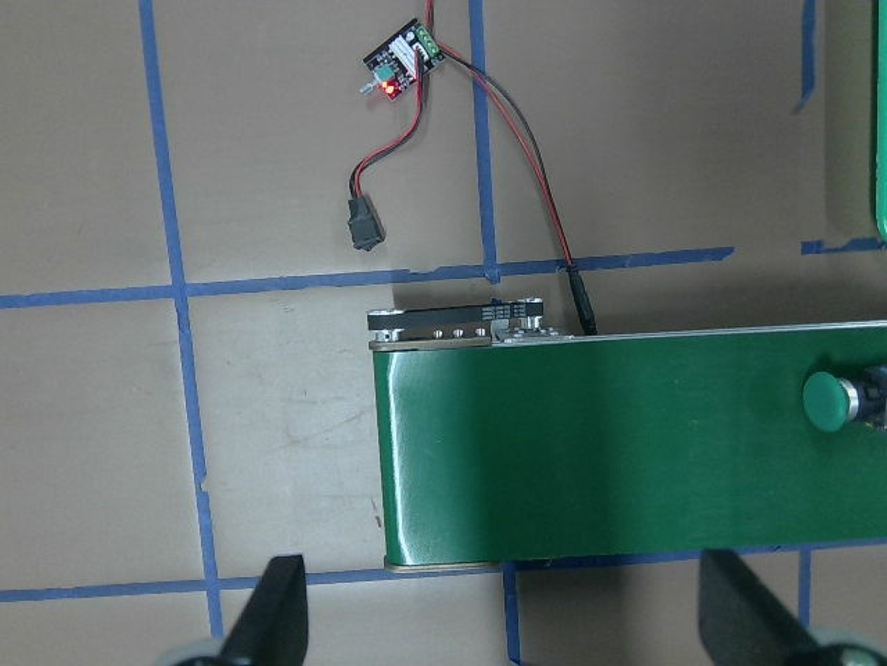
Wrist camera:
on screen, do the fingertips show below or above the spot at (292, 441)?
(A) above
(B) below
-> (B) below
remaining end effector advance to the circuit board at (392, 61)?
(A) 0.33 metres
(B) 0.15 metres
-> (A) 0.33 metres
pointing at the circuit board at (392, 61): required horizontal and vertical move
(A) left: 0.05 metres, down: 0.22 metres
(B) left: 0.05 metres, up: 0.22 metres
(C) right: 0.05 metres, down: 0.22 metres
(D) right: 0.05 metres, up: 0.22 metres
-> (B) left: 0.05 metres, up: 0.22 metres
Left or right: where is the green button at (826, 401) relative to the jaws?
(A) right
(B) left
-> (A) right
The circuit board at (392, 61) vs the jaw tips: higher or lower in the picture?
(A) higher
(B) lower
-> (A) higher
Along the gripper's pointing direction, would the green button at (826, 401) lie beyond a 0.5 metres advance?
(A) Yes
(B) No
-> (B) No
